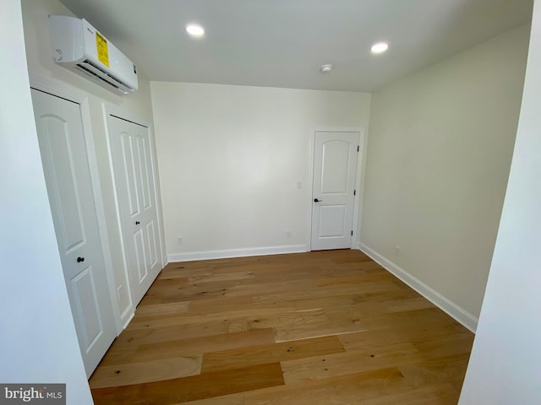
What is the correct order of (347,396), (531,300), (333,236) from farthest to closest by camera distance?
(333,236), (347,396), (531,300)

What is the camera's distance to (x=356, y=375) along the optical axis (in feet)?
5.02

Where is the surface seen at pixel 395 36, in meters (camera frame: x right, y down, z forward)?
(1.04, -1.39, 1.72)

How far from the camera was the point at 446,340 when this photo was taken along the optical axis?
1.82m

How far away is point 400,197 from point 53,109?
3.42 meters

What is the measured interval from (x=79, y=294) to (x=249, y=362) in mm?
1321

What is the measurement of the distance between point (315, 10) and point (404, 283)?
3.01m

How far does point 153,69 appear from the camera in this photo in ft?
7.79

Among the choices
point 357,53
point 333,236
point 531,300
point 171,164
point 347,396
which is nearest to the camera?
point 531,300

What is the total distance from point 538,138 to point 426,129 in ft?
6.08

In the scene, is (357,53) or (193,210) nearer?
(357,53)

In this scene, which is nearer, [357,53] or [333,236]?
[357,53]

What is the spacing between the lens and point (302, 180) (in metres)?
3.35

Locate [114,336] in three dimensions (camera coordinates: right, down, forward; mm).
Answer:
(-1376, 1183, 1825)

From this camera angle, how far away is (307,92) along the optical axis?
10.1 feet

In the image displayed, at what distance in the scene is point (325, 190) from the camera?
3453mm

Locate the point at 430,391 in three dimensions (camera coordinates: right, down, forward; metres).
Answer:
(1.10, 1.30, 1.42)

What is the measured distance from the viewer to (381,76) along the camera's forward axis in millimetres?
2572

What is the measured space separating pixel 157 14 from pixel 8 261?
1718 mm

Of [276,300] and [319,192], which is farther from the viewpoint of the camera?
[319,192]

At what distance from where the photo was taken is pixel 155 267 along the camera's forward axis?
108 inches

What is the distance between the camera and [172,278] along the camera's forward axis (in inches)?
110

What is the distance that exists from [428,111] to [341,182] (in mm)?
1468
